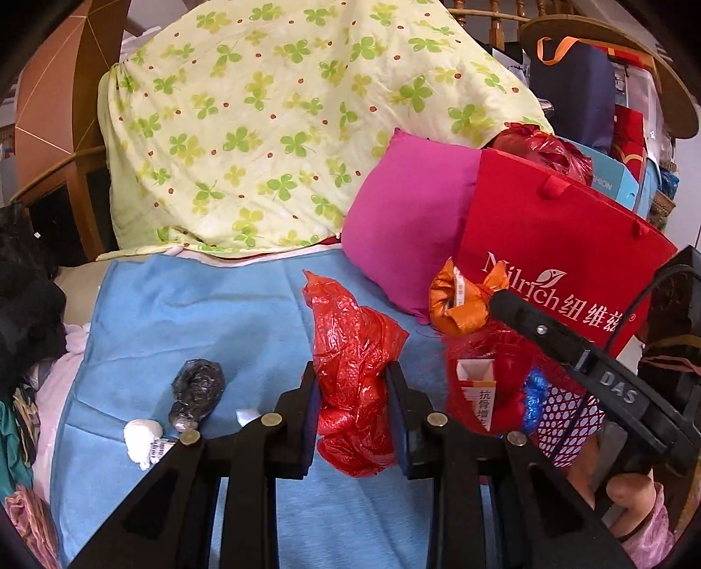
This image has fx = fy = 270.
The pink cushion at <408, 219> vs the crumpled red plastic bag at <355, 350>: is the first one farther from the camera?
Answer: Yes.
quick check: the black bag at <197, 390> or the clover-print quilt at <263, 131> closer to cam?
Answer: The nearer one is the black bag.
I want to know how far the blue blanket at <197, 315> is from the camera. (in centimetres)
Answer: That's 50.0 cm.
The point at <150, 187> or the white wad at <140, 438>: which one is farther away from the camera?
Answer: That's the point at <150, 187>.
